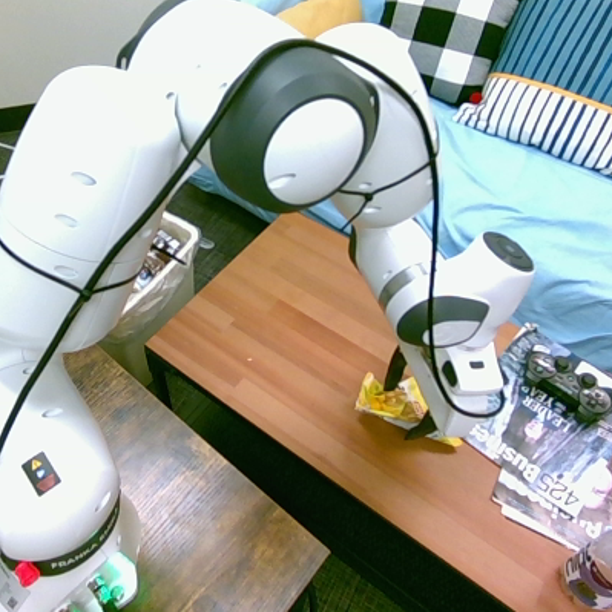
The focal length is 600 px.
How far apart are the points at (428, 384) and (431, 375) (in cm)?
1.5
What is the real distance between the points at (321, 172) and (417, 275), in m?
0.363
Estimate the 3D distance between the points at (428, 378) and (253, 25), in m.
0.592
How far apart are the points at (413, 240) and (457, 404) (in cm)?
21.2
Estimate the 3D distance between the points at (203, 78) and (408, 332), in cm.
42.0
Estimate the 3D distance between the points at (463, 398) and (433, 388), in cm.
6.5
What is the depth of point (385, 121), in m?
0.441
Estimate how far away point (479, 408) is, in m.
0.745
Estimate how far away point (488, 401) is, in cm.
74.7
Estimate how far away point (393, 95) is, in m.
0.433
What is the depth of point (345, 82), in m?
0.352
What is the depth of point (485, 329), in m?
0.723
